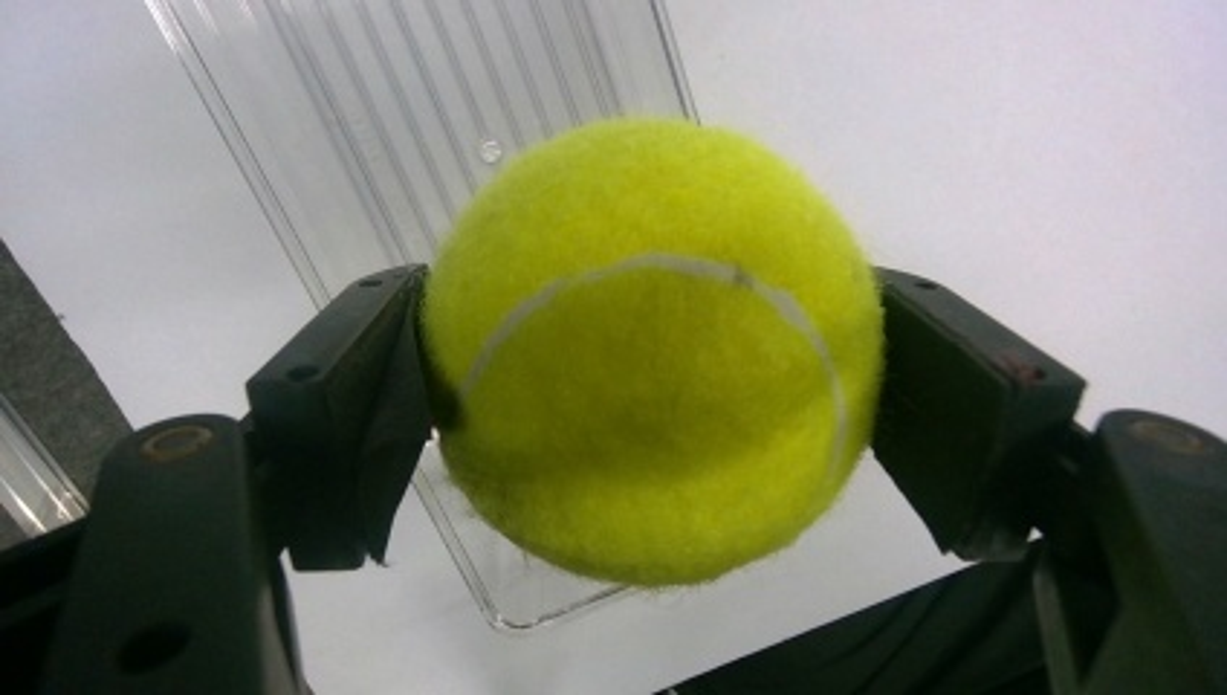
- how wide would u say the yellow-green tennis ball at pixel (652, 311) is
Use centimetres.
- ~6.7 cm.
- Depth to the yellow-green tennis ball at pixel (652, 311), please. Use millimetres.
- ~79 mm.
